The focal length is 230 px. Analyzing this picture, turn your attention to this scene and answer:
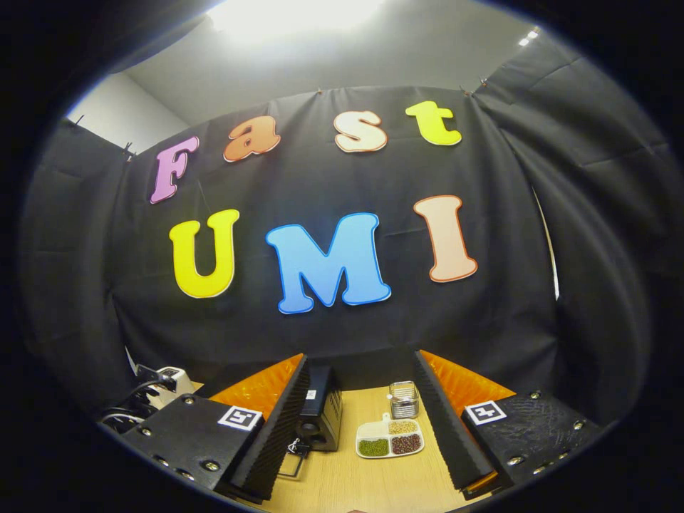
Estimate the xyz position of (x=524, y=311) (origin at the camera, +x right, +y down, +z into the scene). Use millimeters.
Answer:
(652, 223, 603)

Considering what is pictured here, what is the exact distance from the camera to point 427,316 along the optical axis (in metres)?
0.65

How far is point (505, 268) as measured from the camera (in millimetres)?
637

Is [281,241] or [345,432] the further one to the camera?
[281,241]

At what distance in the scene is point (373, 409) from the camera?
1.697ft

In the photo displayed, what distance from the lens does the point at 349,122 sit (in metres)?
0.75

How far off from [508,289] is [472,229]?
27.5 centimetres

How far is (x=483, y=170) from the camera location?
68.2 cm

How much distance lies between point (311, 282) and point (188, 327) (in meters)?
0.51

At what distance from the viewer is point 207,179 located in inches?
28.46

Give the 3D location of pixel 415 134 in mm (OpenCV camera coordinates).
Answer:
(271, -535, 724)

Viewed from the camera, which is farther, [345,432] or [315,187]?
[315,187]

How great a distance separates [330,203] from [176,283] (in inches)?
25.35

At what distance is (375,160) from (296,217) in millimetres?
349

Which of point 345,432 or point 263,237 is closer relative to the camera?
point 345,432

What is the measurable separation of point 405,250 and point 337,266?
8.36 inches

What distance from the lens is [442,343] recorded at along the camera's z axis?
637 mm

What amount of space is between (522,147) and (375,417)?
3.866ft

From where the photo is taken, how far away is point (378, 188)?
2.305ft

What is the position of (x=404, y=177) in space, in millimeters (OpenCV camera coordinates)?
(206, -304, 703)

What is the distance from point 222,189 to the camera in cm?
71.6
